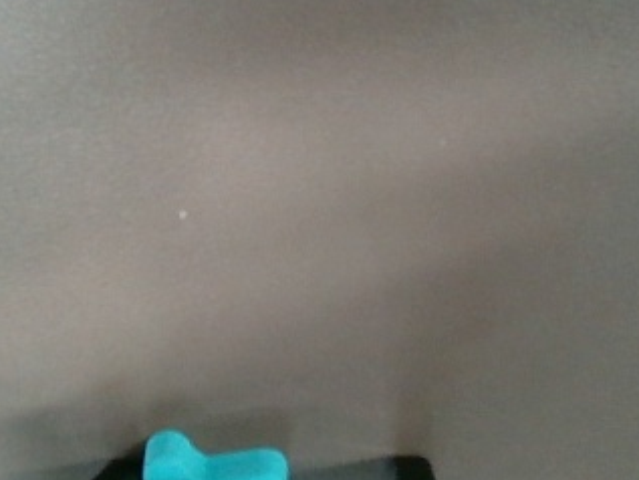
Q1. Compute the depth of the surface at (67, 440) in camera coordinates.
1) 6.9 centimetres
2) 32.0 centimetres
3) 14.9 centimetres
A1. 3)

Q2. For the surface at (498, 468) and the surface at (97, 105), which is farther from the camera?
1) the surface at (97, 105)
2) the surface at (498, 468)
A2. 2)

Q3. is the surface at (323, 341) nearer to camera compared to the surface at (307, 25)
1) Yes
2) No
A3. 2)

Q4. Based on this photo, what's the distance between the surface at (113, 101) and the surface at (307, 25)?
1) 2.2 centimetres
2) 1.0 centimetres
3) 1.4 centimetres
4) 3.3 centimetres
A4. 4)

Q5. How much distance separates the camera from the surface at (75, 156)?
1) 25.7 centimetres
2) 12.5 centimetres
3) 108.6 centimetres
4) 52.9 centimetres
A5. 2)

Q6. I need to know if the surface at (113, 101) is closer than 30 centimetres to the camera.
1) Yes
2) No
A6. 1)

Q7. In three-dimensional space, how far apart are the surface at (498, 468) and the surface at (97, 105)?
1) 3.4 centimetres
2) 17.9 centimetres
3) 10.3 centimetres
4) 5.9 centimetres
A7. 3)

